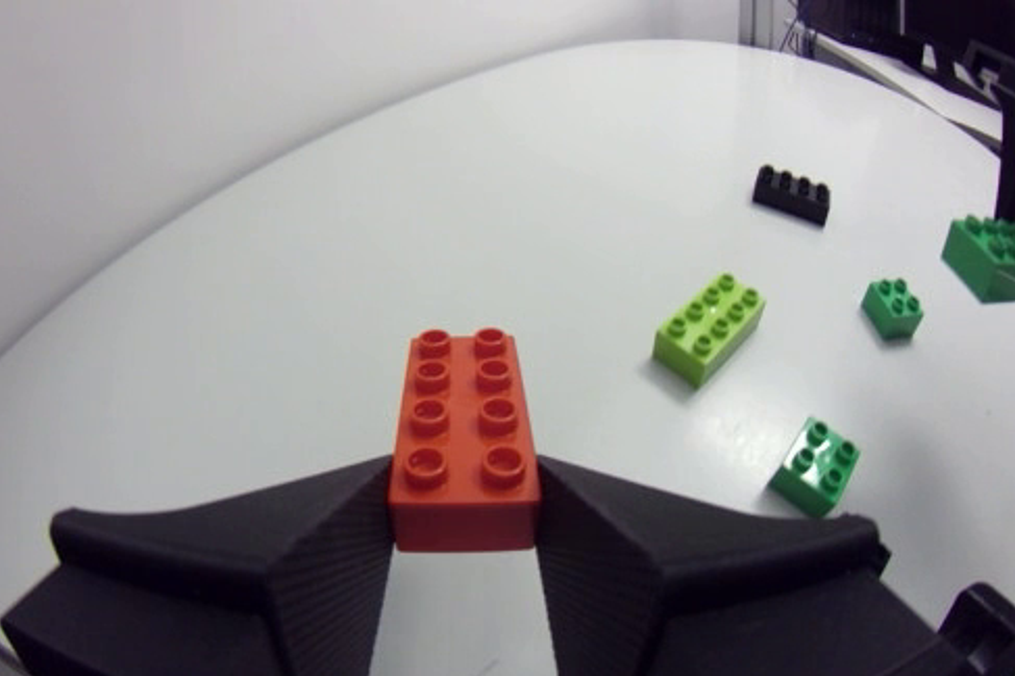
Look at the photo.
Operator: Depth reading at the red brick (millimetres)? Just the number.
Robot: 107
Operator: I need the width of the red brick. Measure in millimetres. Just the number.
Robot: 31
